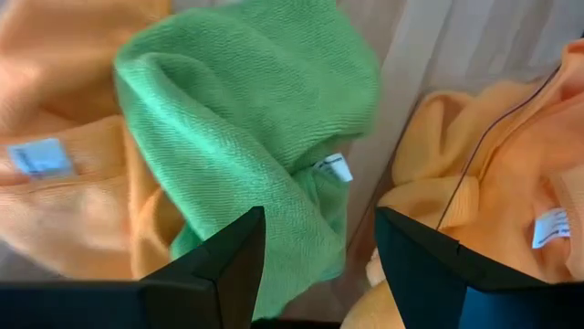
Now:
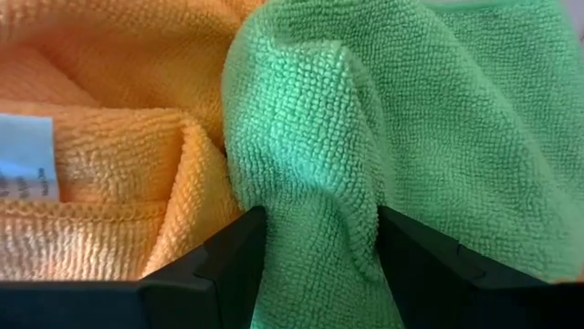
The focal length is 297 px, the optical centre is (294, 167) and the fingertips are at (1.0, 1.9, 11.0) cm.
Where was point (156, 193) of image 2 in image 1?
[119, 160]
